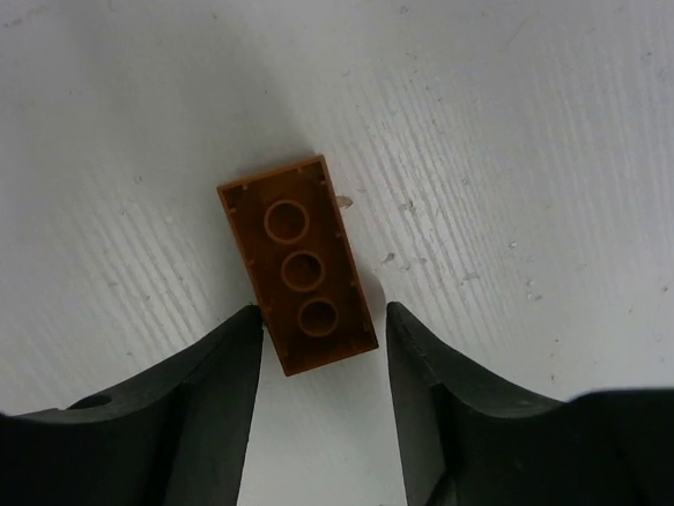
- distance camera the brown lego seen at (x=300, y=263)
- Estimated at 13.9 cm.
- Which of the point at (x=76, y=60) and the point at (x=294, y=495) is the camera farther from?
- It would be the point at (x=294, y=495).
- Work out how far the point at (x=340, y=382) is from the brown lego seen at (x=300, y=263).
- Best guess: 5.1 cm.
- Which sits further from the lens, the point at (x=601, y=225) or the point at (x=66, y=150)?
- The point at (x=601, y=225) lies farther out.
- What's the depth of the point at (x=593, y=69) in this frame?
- About 14.2 cm from the camera.
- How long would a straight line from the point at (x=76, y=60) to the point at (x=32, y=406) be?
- My estimate is 11.2 cm.
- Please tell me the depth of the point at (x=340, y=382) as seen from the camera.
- That's 16.3 cm.
